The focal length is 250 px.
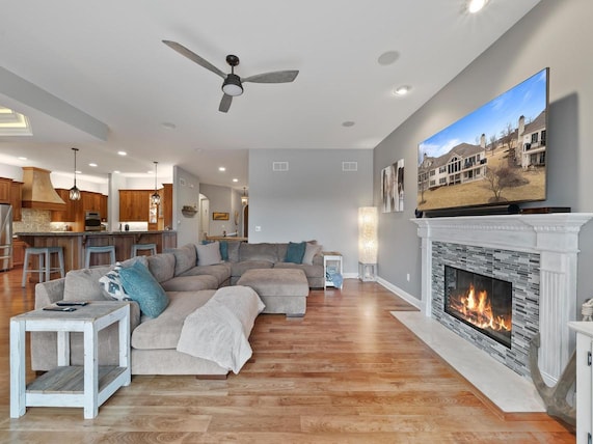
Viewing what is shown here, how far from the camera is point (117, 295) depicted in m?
2.09

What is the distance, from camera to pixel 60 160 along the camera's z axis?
264 inches

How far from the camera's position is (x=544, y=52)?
1995 millimetres

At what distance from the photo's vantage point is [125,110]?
151 inches

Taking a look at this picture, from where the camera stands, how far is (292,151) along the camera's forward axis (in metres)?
5.86

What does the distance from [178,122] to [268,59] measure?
92.8 inches

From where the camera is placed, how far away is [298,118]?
415 centimetres

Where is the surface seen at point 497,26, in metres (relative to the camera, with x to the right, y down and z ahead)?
(1.77, -1.72, 2.27)

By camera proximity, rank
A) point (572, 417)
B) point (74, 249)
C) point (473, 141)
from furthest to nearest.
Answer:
1. point (74, 249)
2. point (473, 141)
3. point (572, 417)

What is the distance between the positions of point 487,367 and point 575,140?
184 cm

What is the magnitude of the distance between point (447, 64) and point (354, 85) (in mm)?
988

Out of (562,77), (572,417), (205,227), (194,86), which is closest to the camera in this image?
(572,417)

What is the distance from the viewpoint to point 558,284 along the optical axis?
1.74m

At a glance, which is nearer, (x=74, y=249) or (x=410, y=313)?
(x=410, y=313)

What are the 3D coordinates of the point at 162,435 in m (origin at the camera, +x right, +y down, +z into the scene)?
(-0.80, 1.27, 1.48)

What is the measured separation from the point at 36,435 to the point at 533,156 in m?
3.77

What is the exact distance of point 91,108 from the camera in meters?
3.81

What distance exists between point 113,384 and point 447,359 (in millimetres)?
2698

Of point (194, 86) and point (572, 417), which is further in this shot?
point (194, 86)

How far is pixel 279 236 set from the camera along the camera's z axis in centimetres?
589

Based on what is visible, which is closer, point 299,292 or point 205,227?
point 299,292

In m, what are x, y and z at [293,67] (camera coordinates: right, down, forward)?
(-0.04, -1.73, 2.84)

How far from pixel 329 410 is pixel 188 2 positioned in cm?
321
